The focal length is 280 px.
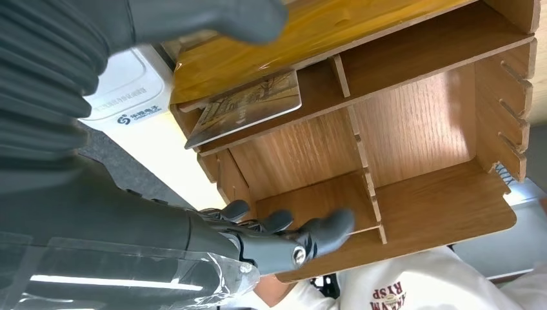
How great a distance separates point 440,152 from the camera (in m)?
0.234

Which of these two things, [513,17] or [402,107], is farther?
[402,107]

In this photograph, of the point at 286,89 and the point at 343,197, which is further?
the point at 343,197

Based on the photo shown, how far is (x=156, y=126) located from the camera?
0.267 meters

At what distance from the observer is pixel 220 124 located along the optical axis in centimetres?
12.7

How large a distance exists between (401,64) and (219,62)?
0.365 ft

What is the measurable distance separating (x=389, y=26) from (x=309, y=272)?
0.188 meters

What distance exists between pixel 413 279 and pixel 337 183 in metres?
0.565

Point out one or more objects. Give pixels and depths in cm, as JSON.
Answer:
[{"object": "patterned brown card", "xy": [249, 110], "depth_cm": 12.7}]

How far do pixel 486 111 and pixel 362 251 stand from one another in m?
0.141

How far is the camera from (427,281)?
648 mm

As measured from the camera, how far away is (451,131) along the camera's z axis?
22.5cm

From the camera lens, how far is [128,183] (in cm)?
155.9

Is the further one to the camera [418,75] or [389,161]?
[389,161]

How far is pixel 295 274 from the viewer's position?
9.16 inches

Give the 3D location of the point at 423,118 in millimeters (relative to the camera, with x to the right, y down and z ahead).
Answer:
(119, -32, 219)

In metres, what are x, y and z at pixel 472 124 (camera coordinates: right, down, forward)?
(0.161, -0.027, 0.222)

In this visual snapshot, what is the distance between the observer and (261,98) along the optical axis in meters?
0.135
